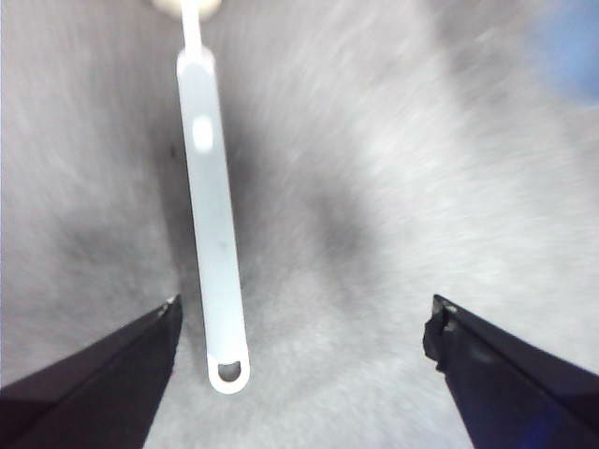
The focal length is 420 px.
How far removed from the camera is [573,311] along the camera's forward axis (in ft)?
0.877

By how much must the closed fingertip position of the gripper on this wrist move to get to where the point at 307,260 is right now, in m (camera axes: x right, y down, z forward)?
(0.001, -0.008, 0.096)

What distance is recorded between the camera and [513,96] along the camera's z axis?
0.292 meters

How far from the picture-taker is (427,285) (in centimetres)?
24.4

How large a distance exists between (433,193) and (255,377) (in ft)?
0.485

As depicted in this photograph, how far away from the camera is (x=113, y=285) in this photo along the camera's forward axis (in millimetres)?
201

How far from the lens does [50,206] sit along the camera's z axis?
7.94 inches

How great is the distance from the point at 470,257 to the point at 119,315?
0.641ft

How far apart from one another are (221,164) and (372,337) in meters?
0.122

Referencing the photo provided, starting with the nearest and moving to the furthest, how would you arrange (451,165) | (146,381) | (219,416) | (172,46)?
(146,381)
(219,416)
(172,46)
(451,165)

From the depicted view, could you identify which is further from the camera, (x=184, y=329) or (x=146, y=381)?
(x=184, y=329)

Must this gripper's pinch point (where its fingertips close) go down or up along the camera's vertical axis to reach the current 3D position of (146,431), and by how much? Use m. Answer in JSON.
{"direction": "down", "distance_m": 0.025}

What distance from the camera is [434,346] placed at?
12.8 cm

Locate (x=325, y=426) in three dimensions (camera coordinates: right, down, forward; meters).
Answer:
(0.009, 0.100, 0.213)

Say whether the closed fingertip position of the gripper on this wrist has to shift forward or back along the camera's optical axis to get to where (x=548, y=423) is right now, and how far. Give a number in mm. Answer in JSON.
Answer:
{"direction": "back", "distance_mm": 54}

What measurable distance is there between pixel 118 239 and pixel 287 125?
109mm

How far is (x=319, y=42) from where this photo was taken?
26.2cm

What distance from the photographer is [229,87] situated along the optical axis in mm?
240

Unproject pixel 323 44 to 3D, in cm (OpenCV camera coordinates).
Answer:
(1.0, -11.1, 26.2)

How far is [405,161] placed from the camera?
0.259 m

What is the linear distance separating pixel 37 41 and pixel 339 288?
0.201 meters

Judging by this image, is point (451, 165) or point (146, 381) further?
point (451, 165)

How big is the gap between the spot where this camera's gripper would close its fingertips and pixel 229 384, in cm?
9.4

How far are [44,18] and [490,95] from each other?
26.9cm

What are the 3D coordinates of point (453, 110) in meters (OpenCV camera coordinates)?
(0.095, -0.074, 0.276)

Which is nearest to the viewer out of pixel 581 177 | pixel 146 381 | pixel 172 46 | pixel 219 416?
pixel 146 381

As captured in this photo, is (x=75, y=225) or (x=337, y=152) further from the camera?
(x=337, y=152)
